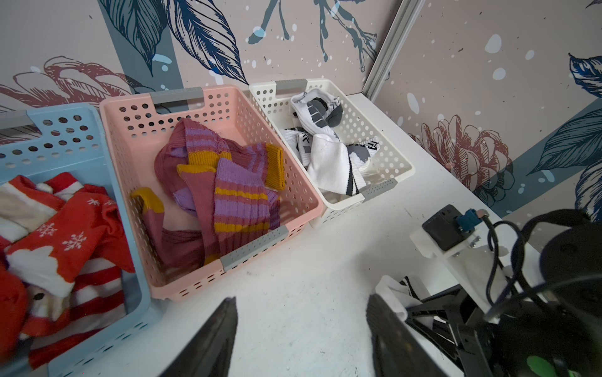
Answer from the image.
Question: Question for the scene: gripper goes 400 mm ahead in its facing direction — is the white sock located at x=337, y=177 still beyond it?
Options: Yes | No
Answer: No

Question: gripper pushed 100 mm where it points... still short of the blue basket located at x=70, y=148?
Options: No | Yes
Answer: Yes

Question: Relative to the gripper, how far over to the left or right is the pink basket located at x=139, y=128?
Options: 268 mm to the right | 268 mm to the left
Answer: 268 mm to the left

